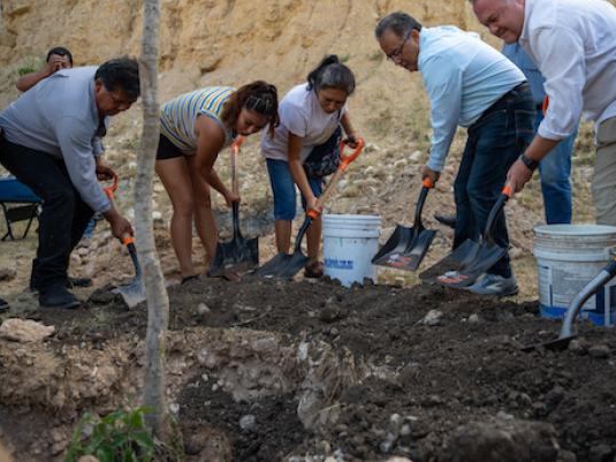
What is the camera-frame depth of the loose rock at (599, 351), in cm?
271.5
